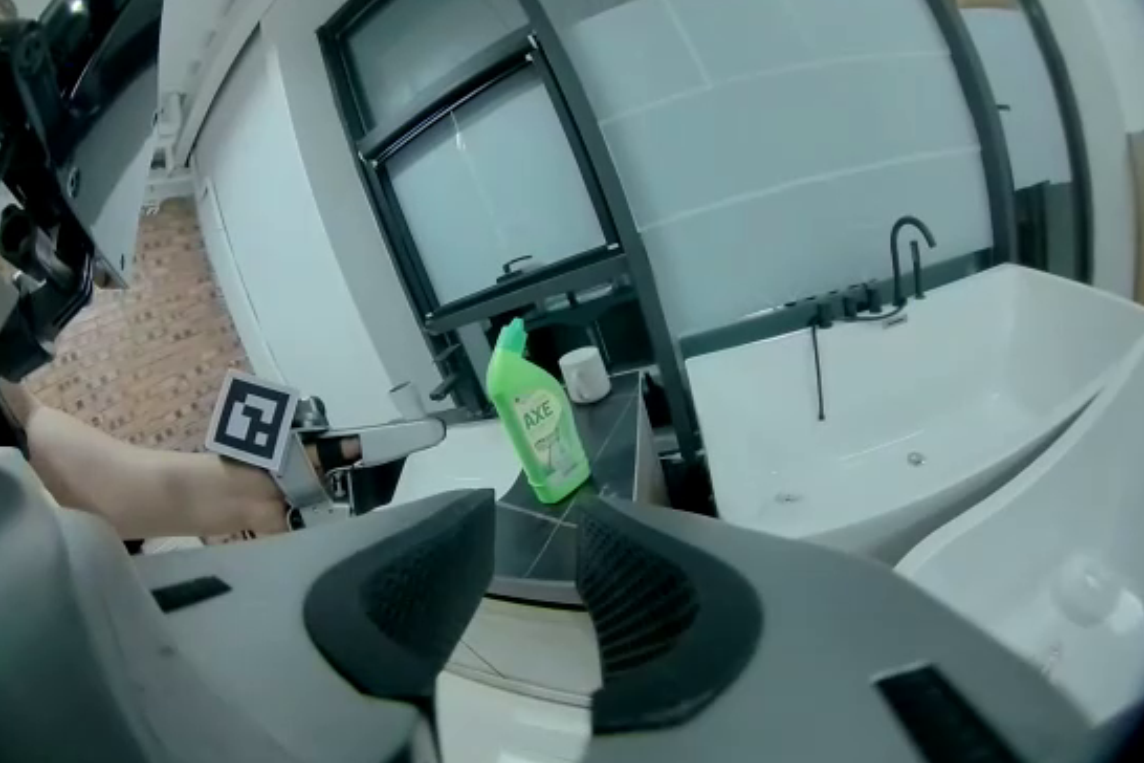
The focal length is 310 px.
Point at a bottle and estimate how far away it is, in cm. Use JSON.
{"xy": [531, 401], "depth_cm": 36.3}
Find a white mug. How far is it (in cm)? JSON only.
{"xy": [585, 378], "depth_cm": 59.4}
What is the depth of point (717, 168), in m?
0.89
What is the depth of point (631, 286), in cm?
110.6
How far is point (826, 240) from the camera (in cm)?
84.1
